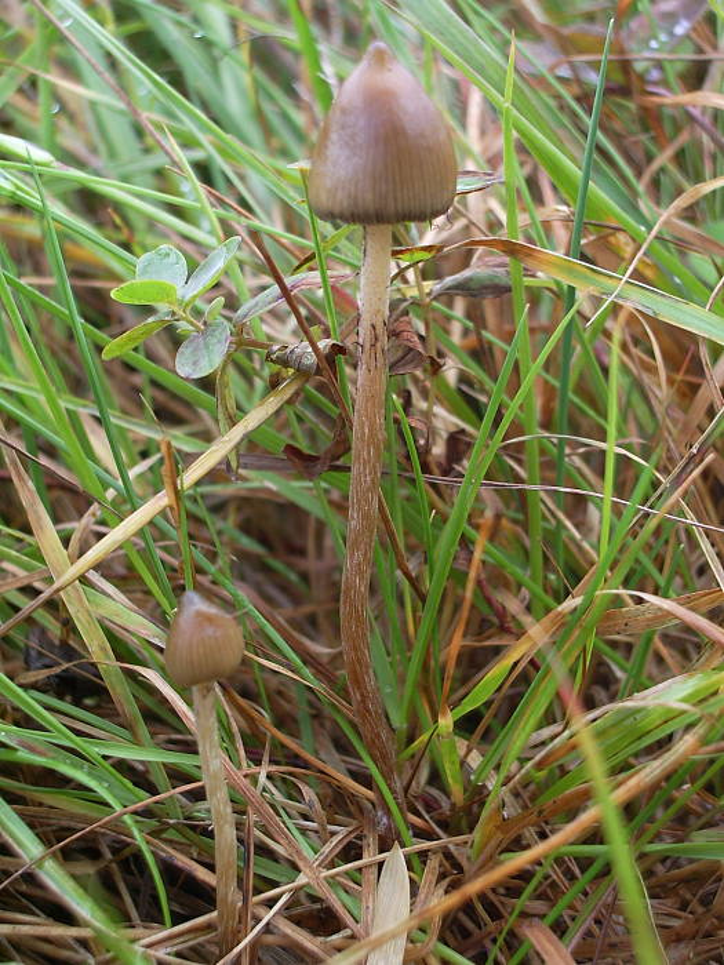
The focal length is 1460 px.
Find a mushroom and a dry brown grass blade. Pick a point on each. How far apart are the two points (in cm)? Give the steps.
Mushroom: at (375, 190), depth ≈ 14.2 cm
Dry brown grass blade: at (537, 849), depth ≈ 14.0 cm
Offset in the image plane ≈ 6.5 cm
Depth offset = 14.2 - 14.0 = 0.2 cm
Distance = √(offset in the image plane² + depth offset²) = √(6.5² + 0.2²) = 6.5 cm
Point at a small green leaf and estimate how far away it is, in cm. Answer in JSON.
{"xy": [134, 337], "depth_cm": 16.7}
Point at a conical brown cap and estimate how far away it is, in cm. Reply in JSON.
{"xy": [382, 149], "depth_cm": 14.1}
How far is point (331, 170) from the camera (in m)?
0.14
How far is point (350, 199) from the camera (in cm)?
14.3
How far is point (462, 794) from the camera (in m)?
0.18
